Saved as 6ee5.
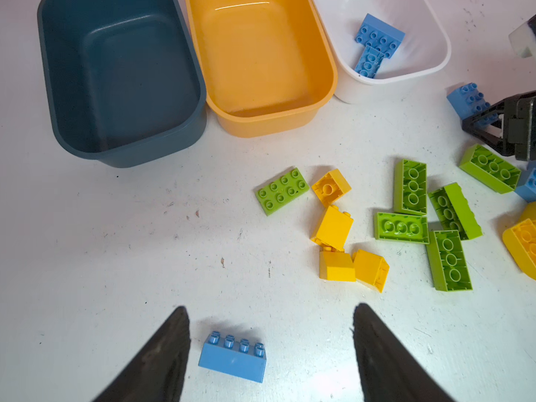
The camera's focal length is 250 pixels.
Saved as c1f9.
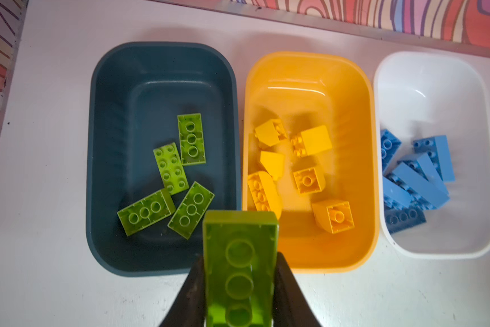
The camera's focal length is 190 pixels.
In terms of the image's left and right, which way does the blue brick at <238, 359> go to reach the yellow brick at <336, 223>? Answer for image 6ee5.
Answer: Right
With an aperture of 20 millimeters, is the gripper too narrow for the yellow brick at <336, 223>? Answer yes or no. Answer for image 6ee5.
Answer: Yes
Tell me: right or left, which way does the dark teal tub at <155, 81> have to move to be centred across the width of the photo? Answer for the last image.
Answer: Right
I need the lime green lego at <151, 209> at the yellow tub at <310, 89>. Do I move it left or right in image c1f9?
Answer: Right
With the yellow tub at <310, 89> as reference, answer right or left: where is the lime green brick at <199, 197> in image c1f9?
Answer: Left
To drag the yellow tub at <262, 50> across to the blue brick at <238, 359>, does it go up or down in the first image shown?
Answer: Down
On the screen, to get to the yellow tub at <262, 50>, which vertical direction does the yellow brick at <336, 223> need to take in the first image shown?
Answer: Up
